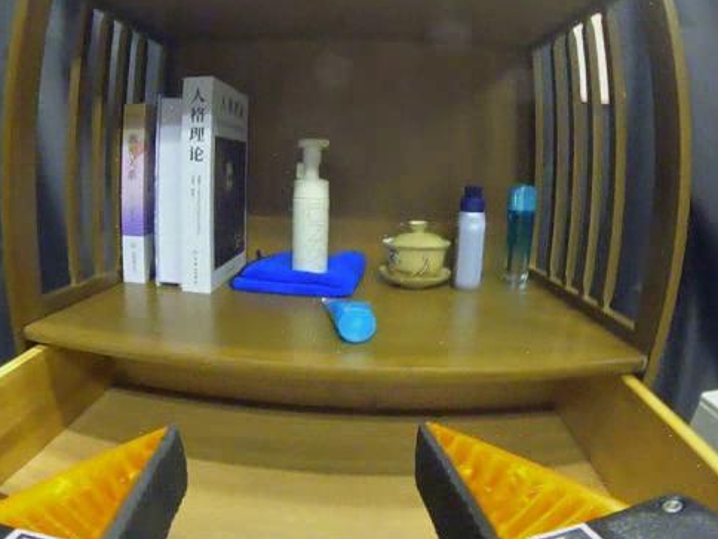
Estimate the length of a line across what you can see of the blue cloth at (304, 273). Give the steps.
Actual size ≈ 14.3 cm
Edge pixels: (239, 273), (362, 273)
Size in pixels = 362 - 239 = 123 px
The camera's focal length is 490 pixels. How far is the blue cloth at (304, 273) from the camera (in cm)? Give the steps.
Distance from the camera = focal length * actual size / size in pixels = 490 * 14.3 / 123 = 57.0 cm
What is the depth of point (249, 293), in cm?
53.6
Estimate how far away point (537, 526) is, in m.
0.078
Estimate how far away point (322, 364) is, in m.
0.343
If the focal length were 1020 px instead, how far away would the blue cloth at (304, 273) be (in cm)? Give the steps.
Distance from the camera = focal length * actual size / size in pixels = 1020 * 14.3 / 123 = 118.6 cm
